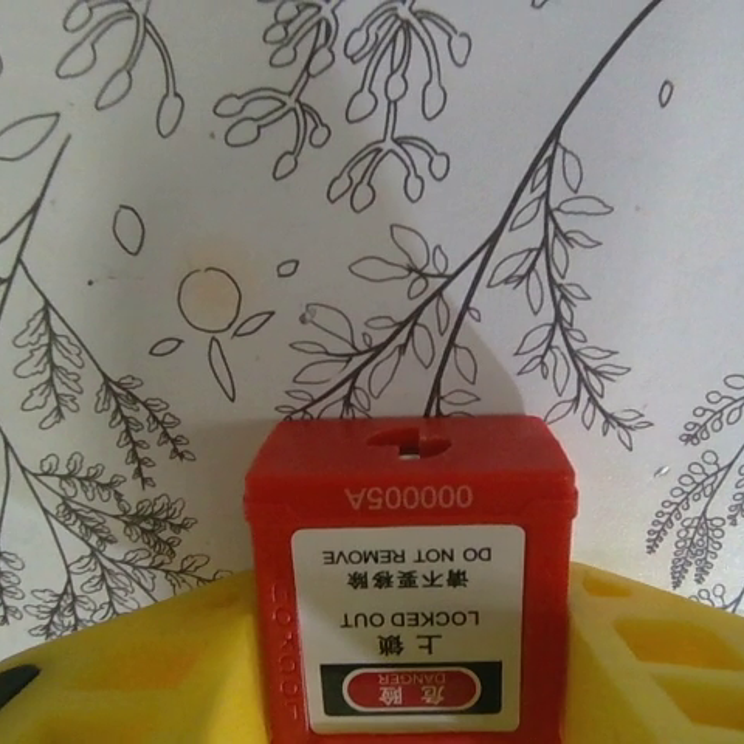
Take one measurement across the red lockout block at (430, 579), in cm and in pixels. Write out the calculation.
True size ≈ 3.8 cm
Opposite edges: (258, 579), (568, 579)
Apparent size = 568 - 258 = 310 px
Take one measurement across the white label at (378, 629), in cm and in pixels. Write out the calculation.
True size ≈ 2.7 cm
Opposite edges: (299, 631), (521, 627)
Apparent size = √((521 - 299)² + (631 - 627)²) = 222 px
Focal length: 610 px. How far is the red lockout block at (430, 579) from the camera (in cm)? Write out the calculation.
Distance = focal length × true size / apparent size = 610 × 3.8 / 310 = 7.5 cm
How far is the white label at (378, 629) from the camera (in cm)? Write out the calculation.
Distance = focal length × true size / apparent size = 610 × 2.7 / 222 = 7.4 cm
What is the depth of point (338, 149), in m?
0.077
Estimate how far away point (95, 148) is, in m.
0.078
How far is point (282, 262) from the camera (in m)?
0.081
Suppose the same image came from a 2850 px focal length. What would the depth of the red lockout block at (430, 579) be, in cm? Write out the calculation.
Distance = focal length × true size / apparent size = 2850 × 3.8 / 310 = 34.9 cm
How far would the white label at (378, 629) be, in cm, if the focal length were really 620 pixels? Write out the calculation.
Distance = focal length × true size / apparent size = 620 × 2.7 / 222 = 7.5 cm
